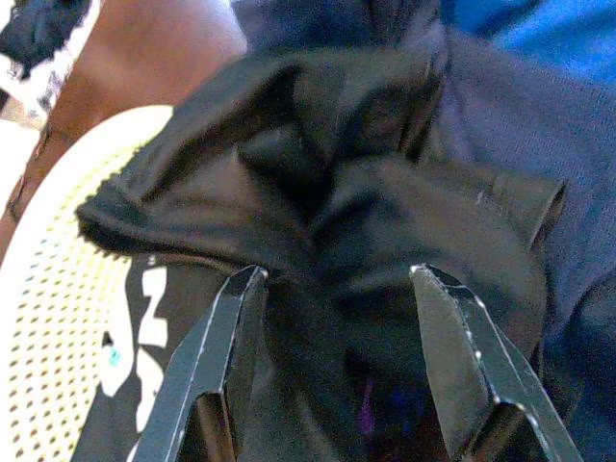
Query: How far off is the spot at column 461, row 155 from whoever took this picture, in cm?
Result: 17.7 cm
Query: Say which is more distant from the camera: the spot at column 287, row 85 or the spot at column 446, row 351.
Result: the spot at column 287, row 85
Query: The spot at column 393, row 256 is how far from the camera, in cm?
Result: 12.5 cm
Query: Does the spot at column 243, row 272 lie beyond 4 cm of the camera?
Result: yep
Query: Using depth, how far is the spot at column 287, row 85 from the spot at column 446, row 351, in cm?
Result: 9.3 cm
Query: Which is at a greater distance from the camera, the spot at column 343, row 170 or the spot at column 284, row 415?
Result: the spot at column 343, row 170
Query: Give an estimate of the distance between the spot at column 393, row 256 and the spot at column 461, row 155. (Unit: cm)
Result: 7.9 cm
